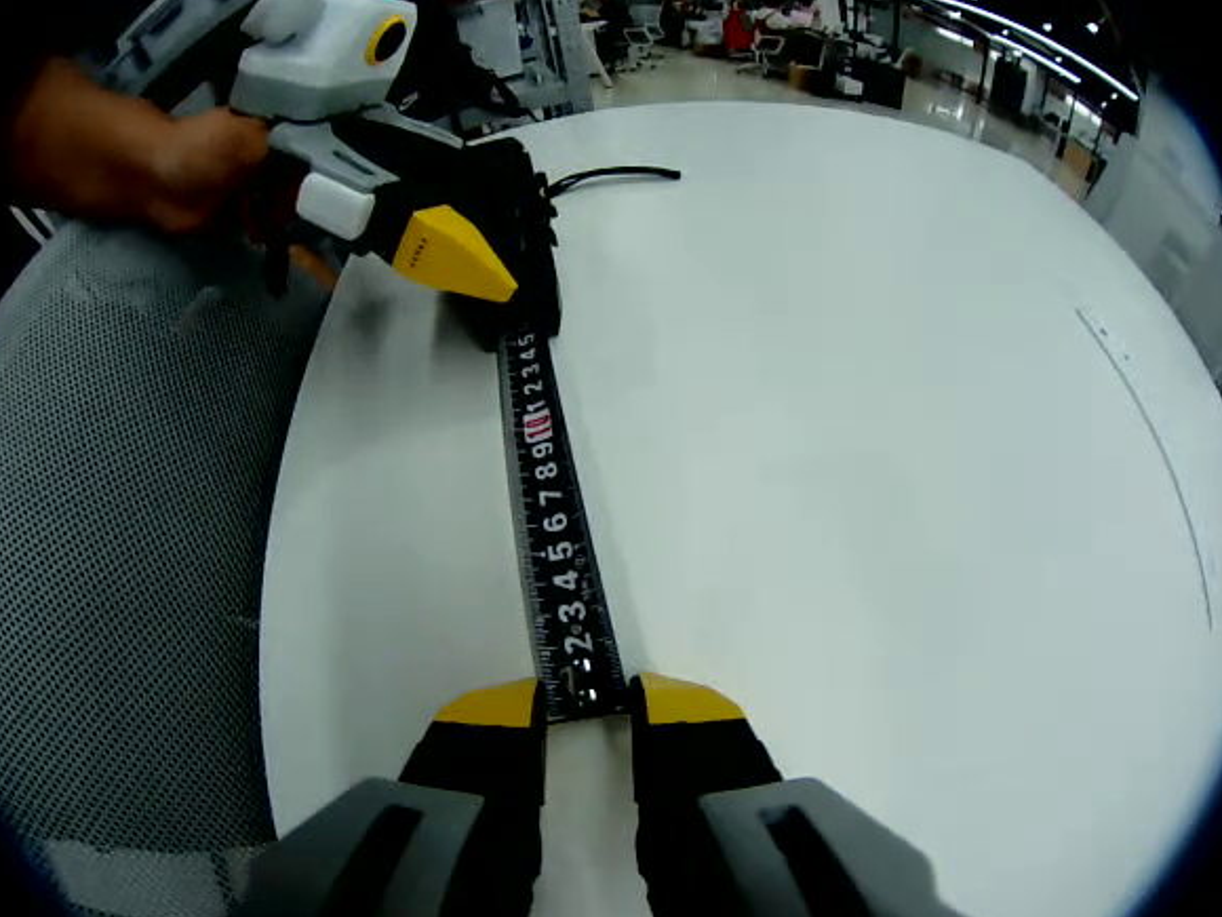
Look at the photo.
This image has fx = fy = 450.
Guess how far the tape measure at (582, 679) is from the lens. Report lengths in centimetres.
Maybe 11.4 centimetres.
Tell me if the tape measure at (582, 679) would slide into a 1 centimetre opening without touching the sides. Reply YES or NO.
NO.
